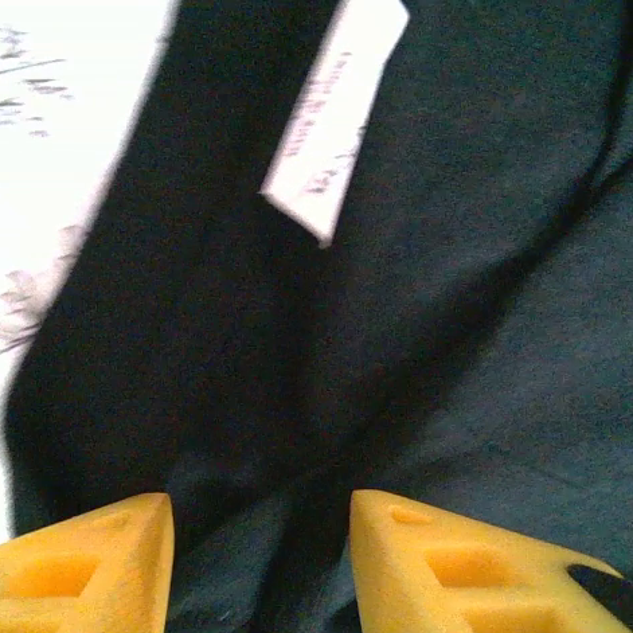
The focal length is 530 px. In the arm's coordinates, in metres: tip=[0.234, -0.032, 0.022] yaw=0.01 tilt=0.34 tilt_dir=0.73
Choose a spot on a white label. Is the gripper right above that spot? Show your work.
White label: at (333, 121)
Going straight down, the gripper lands at: (249, 492)
Gap right in the picture ≈ 0.018 m
Gap up in the picture ≈ 0.068 m
Picture right, in the arm's axes = (cos(yaw), sin(yaw)) = (cos(0.01), sin(0.01)) = (1.000, 0.010)
Picture up, in the arm's axes = (-sin(yaw), cos(yaw)) = (-0.010, 1.000)
Move = gap right × picture right + gap up × picture up = 0.018 × (1.000, 0.010) + 0.068 × (-0.010, 1.000) = (0.017, 0.068) m
Goal = tip + move = (0.234, -0.032) + (0.017, 0.068) = (0.251, 0.036) m
Distance to move = √(0.017² + 0.068²) = 0.070 m
Lined up (within 0.02 m)? 0.070 ≥ 0.02, so no
